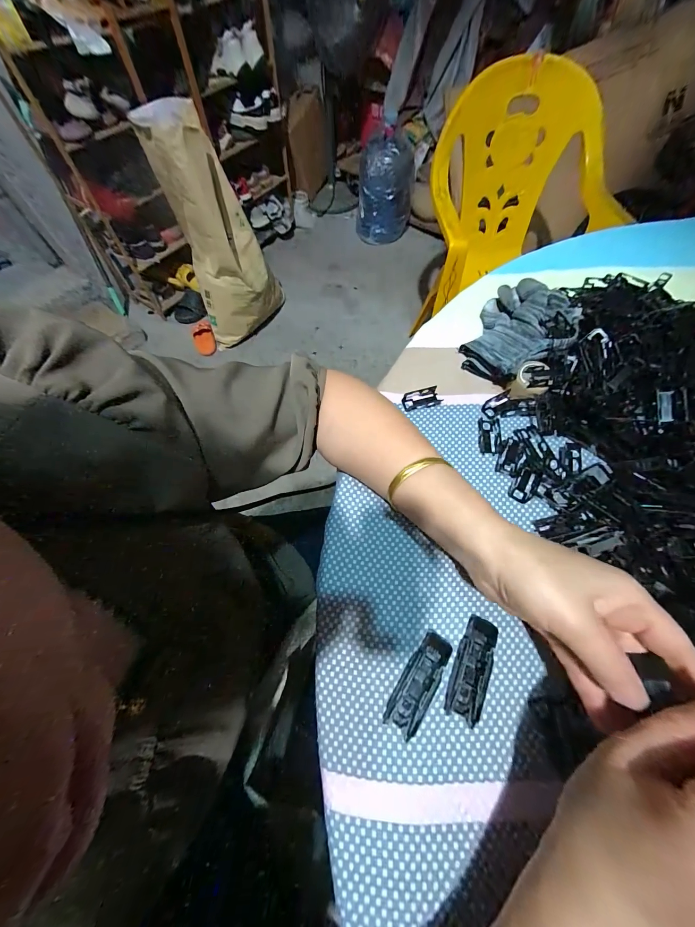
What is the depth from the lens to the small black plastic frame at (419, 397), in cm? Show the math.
Opposite edges: (401, 405), (437, 395)
Physical size across the line of sight ~ 4.1 cm
Size in pixels = sqrt((437 - 401)**2 + (405 - 395)**2) = 37 px
Focal length ~ 310 px
Depth = focal length * physical size / size in pixels = 310 * 4.1 / 37 = 34.4 cm
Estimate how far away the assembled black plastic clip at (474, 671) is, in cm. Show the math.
Opposite edges: (483, 618), (459, 716)
Physical size across the line of sight ~ 7.4 cm
Size in pixels = sqrt((483 - 459)**2 + (716 - 618)**2) = 101 px
Depth = focal length * physical size / size in pixels = 310 * 7.4 / 101 = 22.7 cm
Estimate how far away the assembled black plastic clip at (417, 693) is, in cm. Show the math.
Opposite edges: (442, 638), (396, 727)
Physical size across the line of sight ~ 7.3 cm
Size in pixels = sqrt((442 - 396)**2 + (727 - 638)**2) = 100 px
Depth = focal length * physical size / size in pixels = 310 * 7.3 / 100 = 22.6 cm
